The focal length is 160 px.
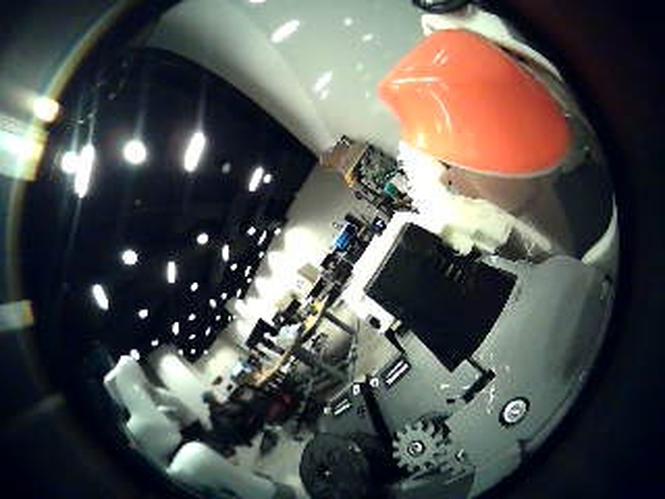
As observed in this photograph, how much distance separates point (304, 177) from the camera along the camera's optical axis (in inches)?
242.05

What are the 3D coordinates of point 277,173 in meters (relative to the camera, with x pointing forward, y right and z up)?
(4.707, -1.727, 2.383)

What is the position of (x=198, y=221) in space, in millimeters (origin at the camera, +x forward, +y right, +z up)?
(3215, -3345, 638)

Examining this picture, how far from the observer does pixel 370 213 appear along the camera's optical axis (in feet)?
18.027

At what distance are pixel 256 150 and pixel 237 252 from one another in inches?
141.48

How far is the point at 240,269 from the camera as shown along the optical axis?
5959mm

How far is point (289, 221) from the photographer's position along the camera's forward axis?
6.488 meters

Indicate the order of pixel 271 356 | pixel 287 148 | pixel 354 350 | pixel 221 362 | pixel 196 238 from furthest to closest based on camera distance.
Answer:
1. pixel 221 362
2. pixel 287 148
3. pixel 196 238
4. pixel 354 350
5. pixel 271 356

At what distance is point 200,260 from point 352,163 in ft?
16.162

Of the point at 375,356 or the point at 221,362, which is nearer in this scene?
the point at 375,356

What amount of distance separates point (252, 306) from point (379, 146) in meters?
8.397

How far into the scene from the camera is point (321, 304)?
7.562ft

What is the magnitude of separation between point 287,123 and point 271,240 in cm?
489.4

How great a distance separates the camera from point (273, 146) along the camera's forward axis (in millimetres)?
3835

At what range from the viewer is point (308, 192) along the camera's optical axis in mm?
6141

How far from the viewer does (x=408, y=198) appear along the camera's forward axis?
1.034 m

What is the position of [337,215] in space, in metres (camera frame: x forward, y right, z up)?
(5.852, 0.277, 1.180)

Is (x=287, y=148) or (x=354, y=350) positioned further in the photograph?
(x=287, y=148)

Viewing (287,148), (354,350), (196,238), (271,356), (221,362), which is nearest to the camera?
(271,356)

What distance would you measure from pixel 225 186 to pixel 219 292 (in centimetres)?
439.7

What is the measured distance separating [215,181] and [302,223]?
3712mm

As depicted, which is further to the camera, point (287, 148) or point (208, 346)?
point (208, 346)

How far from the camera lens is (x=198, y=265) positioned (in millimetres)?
3876
